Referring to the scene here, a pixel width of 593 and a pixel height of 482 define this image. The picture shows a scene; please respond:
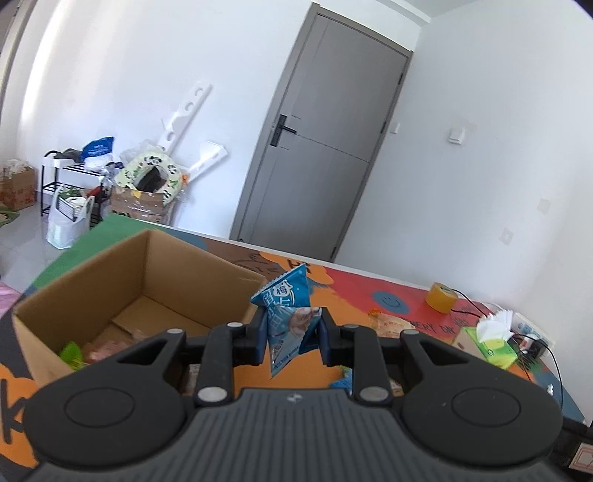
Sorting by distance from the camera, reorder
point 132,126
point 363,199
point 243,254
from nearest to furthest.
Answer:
point 243,254 < point 132,126 < point 363,199

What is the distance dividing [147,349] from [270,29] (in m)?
2.049

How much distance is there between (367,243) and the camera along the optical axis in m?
1.813

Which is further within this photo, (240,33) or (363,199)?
(363,199)

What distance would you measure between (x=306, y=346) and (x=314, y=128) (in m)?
1.895

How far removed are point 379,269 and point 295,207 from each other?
780mm

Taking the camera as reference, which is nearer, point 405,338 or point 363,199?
point 405,338

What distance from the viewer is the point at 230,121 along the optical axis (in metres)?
1.685

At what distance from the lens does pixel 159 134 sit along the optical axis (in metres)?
1.624

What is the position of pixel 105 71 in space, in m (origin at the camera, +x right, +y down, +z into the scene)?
(-1.357, -1.268, 1.325)

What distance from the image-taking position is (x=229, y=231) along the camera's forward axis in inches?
79.10

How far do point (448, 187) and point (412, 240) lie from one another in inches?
13.61

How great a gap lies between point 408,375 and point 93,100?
7.513 ft

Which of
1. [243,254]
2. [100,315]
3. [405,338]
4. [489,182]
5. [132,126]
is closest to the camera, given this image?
[405,338]

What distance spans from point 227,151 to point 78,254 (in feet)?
5.182

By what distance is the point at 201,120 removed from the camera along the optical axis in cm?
164.3

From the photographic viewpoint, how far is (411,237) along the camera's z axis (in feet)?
4.552

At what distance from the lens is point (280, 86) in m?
1.639

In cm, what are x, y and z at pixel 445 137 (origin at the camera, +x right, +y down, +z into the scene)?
(81.1, -59.1, 123.0)

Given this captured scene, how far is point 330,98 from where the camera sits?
68.03 inches

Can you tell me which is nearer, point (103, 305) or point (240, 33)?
point (103, 305)

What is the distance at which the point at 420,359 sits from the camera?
7.4 cm

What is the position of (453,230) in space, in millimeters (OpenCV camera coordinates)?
(718, -78, 1099)
